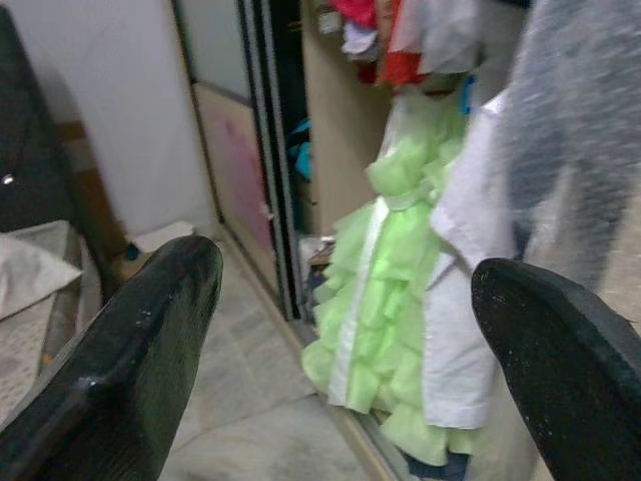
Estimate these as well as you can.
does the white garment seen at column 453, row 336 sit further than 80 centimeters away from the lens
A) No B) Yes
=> A)
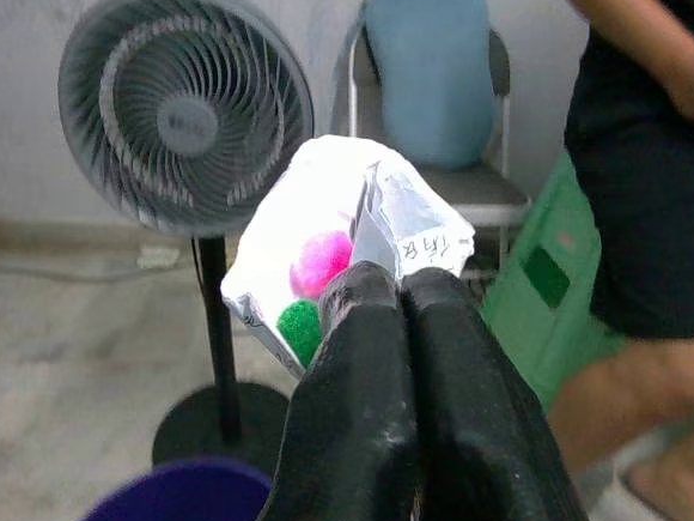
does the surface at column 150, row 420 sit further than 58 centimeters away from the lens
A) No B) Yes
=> B)
